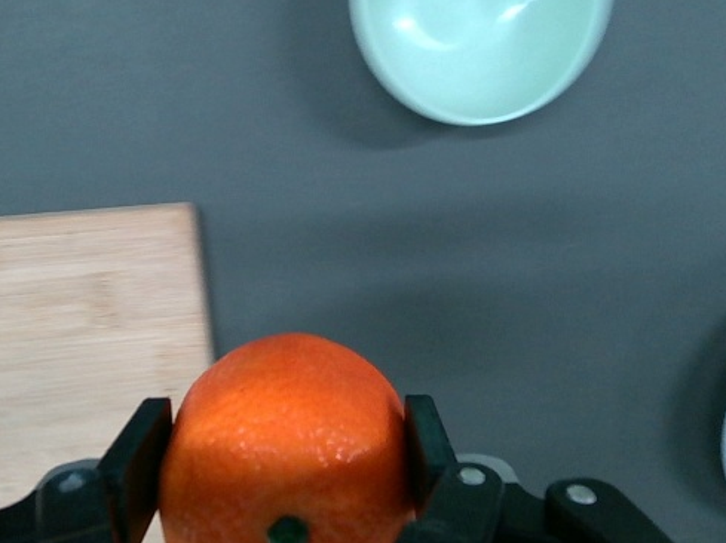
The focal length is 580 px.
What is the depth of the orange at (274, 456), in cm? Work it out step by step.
Real span ~ 5.8 cm
Edge pixels: (165, 456), (404, 456)
Span in the image = 404 - 165 = 239 px
Distance = focal length * real span / span in the image = 580 * 5.8 / 239 = 14.1 cm
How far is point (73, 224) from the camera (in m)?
0.33
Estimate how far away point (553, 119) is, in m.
0.37
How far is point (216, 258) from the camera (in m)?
0.36
